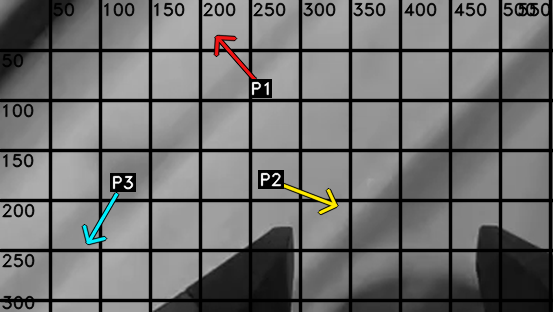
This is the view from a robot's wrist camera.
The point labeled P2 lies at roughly 24.2 cm from the camera.
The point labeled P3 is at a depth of 27.6 cm.
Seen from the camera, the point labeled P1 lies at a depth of 26.0 cm.
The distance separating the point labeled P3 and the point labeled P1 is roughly 12.5 cm.
